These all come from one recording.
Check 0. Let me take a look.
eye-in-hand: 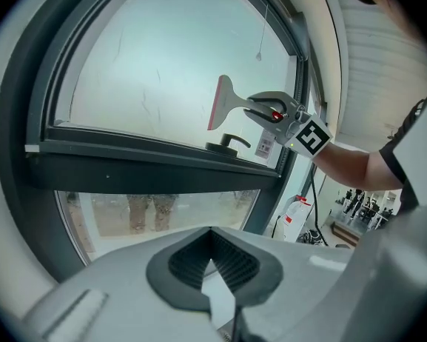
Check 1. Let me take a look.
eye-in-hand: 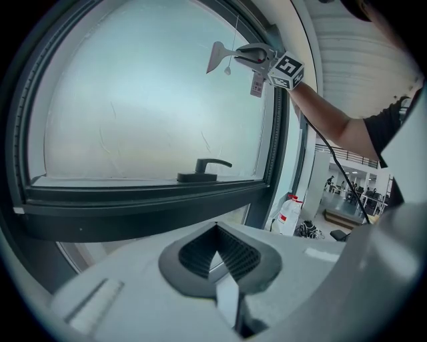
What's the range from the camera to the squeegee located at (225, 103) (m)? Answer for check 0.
0.233
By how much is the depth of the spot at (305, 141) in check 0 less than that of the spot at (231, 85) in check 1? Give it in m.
0.119
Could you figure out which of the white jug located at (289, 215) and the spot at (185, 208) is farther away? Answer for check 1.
white jug located at (289, 215)
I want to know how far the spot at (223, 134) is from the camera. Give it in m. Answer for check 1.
0.332
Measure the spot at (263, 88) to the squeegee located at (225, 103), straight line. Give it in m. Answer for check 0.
0.308
